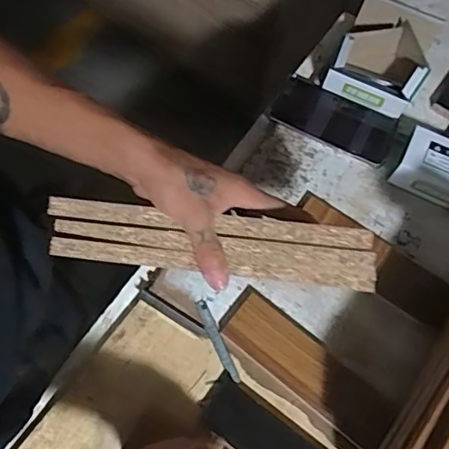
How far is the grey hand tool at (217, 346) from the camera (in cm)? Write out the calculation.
Opposite edges: (197, 299), (239, 383)
Actual size across the view ≈ 10.8 cm
Size in the image = √((239 - 197)² + (383 - 299)²) = 94 px
Focal length ≈ 530 px
Distance = focal length · actual size / size in the image = 530 · 10.8 / 94 = 60.9 cm
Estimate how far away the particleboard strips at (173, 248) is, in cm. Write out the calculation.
Opposite edges: (52, 225), (374, 260)
Actual size across the view ≈ 26.9 cm
Size in the image = √((374 - 52)² + (260 - 225)²) = 324 px
Distance = focal length · actual size / size in the image = 530 · 26.9 / 324 = 44.0 cm
